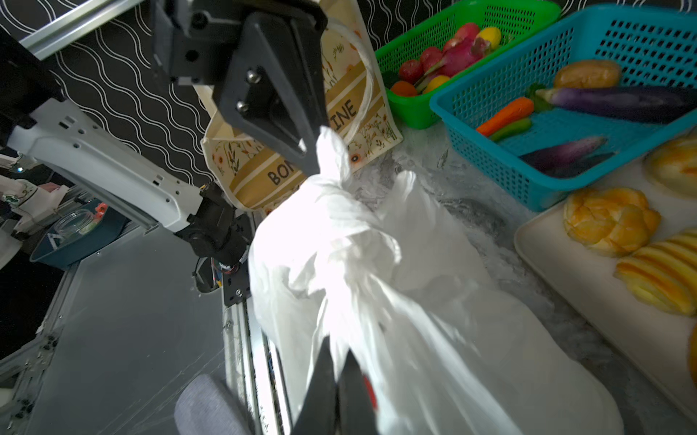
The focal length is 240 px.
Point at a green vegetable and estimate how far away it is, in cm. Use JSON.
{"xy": [543, 106], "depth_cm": 46.3}
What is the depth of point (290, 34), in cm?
13.3
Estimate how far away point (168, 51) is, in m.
0.12
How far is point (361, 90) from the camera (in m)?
0.46
